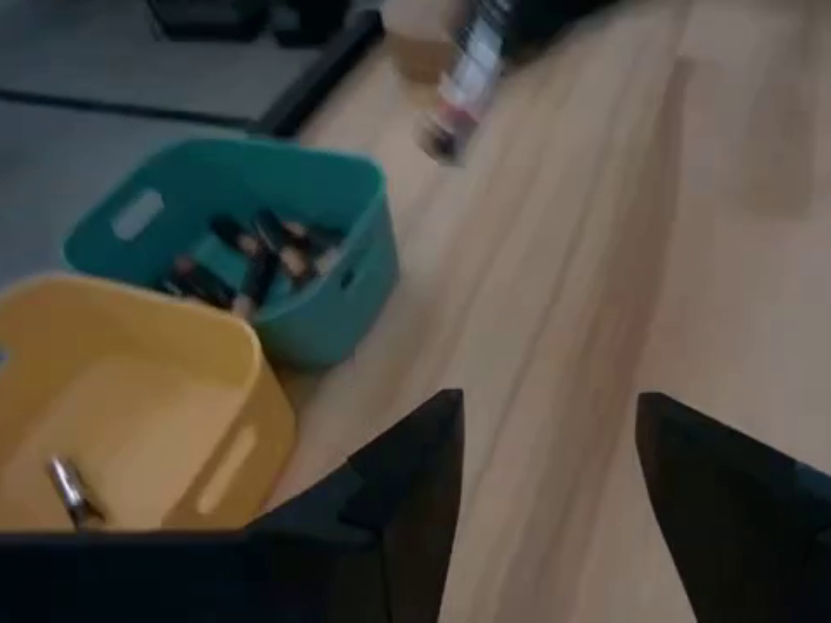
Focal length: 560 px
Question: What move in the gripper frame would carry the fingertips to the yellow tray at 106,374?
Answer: Left by 21.3 cm; down by 7.1 cm; forward by 16.2 cm

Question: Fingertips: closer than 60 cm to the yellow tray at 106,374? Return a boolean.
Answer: True

